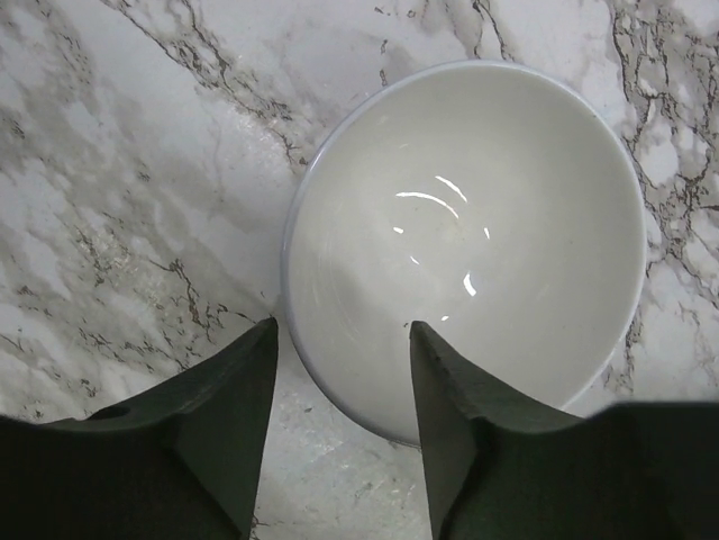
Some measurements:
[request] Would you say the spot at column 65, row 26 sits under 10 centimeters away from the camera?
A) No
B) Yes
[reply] A
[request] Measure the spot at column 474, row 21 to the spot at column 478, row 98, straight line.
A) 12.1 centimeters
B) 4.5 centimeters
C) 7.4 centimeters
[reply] C
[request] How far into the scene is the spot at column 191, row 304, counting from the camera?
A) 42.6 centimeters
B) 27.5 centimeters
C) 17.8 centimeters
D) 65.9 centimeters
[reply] C
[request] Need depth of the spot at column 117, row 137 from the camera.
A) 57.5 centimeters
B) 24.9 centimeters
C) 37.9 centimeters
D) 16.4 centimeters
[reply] D
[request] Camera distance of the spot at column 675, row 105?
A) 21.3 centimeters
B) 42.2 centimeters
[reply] A
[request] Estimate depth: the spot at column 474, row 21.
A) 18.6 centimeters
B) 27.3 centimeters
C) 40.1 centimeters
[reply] A
